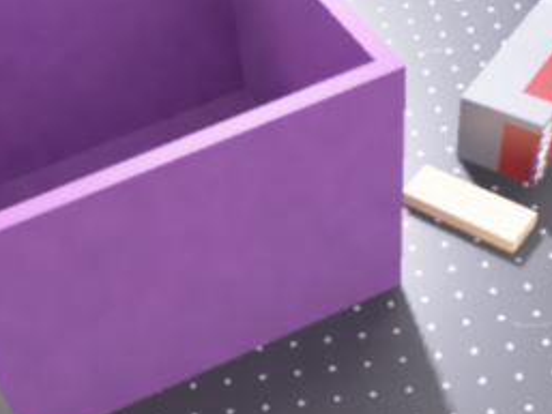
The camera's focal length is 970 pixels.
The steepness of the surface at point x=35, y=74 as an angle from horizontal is 90 degrees.
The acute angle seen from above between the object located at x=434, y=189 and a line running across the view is 37 degrees.
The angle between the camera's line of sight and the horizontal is 47 degrees.
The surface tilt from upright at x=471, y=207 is 89 degrees.
